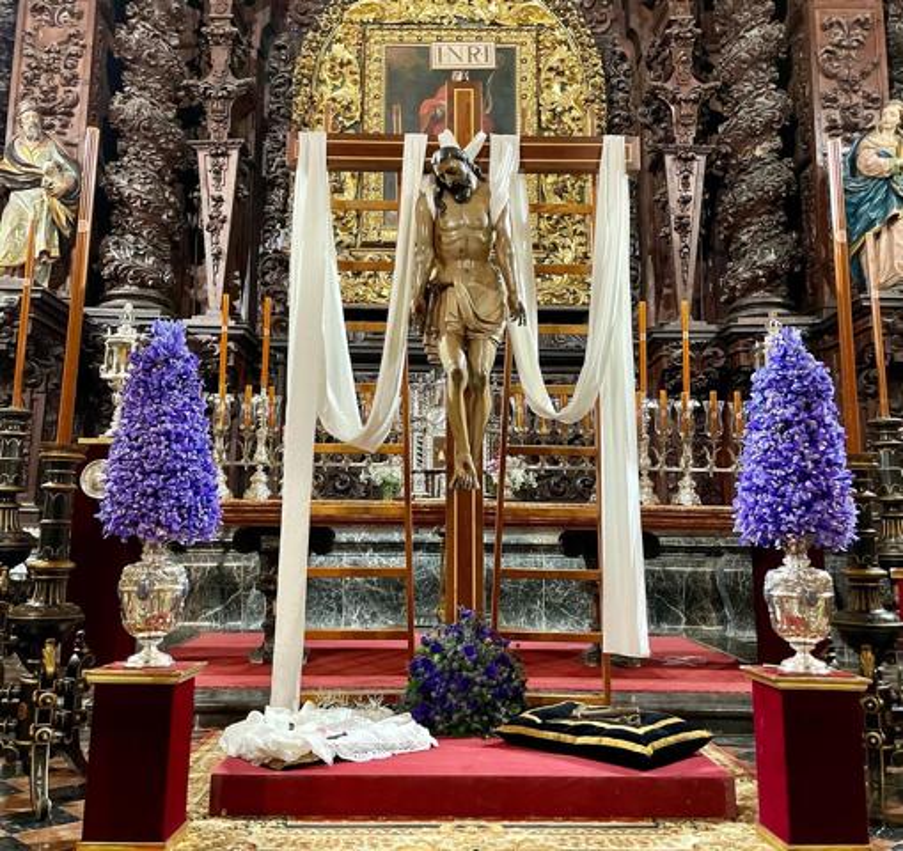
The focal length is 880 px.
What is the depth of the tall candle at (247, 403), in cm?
600.4
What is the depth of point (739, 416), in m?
5.88
